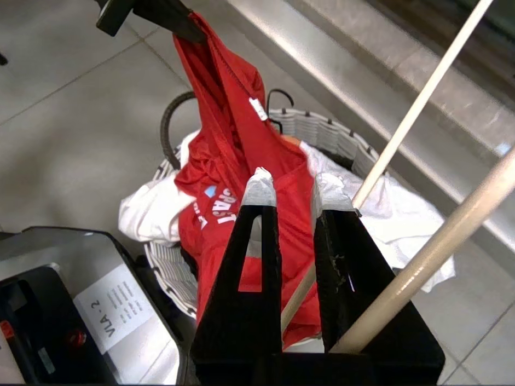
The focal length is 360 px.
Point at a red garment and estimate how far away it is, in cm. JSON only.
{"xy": [229, 74], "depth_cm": 36.0}
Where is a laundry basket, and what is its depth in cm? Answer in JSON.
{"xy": [304, 125], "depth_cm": 59.2}
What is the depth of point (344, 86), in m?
0.860
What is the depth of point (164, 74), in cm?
100.6
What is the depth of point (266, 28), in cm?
96.1
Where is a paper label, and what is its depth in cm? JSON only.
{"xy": [112, 304], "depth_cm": 55.6}
